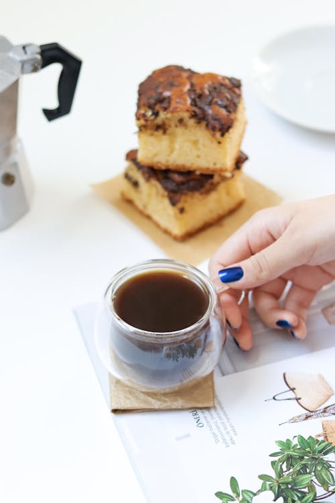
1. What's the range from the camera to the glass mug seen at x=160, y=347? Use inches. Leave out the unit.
21.8
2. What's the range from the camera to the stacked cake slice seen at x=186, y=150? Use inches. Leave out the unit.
27.2
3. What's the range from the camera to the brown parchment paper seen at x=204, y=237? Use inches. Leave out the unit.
28.3
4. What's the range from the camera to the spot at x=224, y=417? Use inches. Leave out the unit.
22.4
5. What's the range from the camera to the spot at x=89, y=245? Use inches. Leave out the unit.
27.9
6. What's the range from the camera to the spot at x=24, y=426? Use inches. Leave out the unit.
22.9
